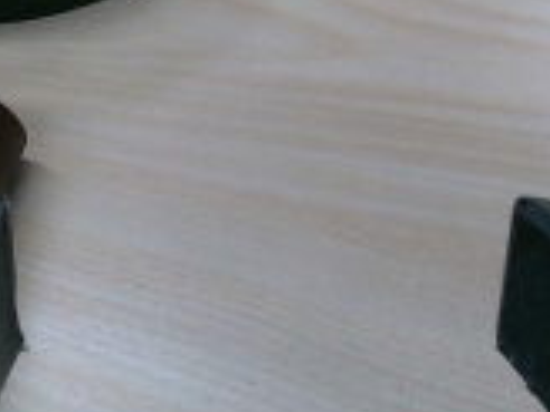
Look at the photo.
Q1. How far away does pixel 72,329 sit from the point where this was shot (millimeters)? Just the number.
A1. 154

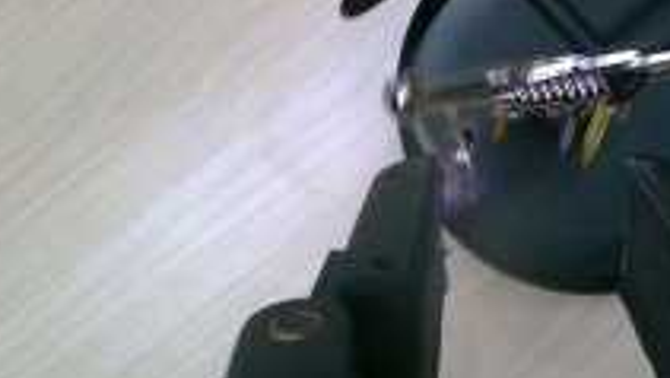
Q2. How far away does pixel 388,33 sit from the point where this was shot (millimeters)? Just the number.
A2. 290

